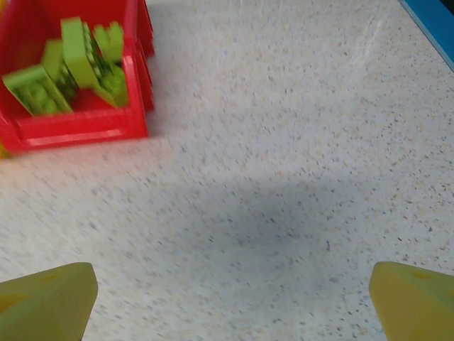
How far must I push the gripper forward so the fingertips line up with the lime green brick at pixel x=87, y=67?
205 mm
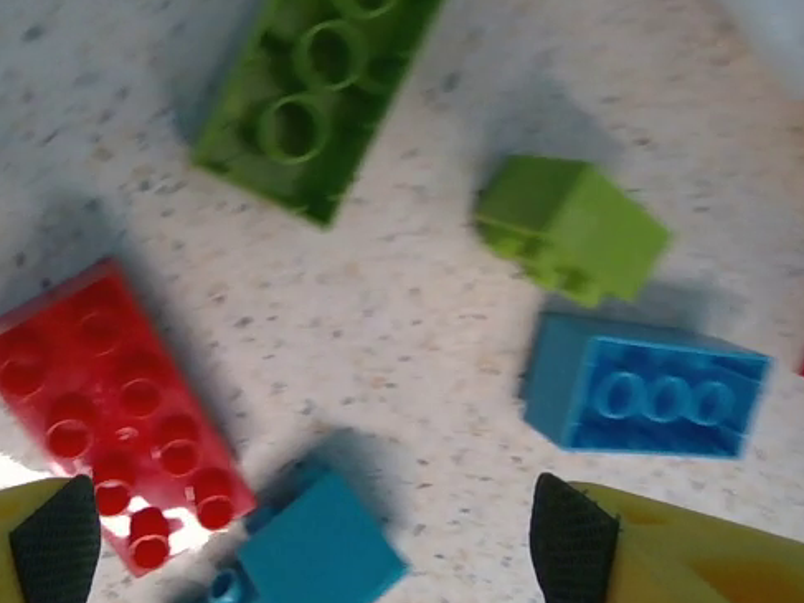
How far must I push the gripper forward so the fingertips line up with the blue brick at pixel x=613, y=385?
72 mm
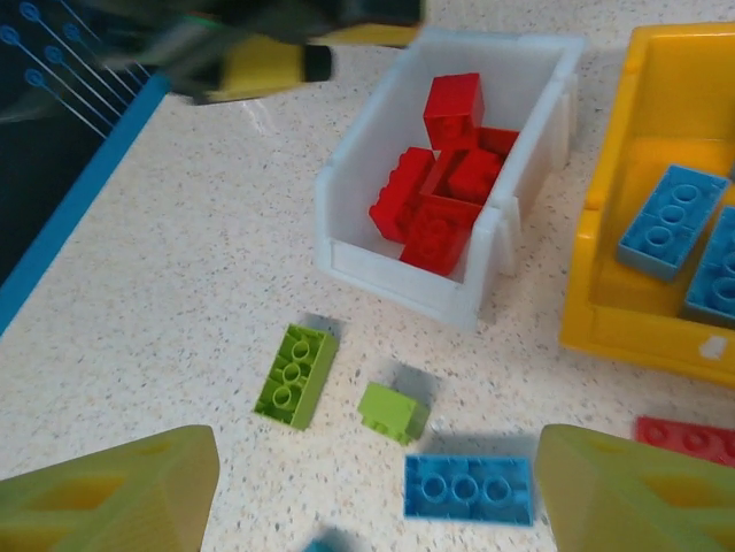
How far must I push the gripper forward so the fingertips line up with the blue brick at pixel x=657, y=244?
170 mm
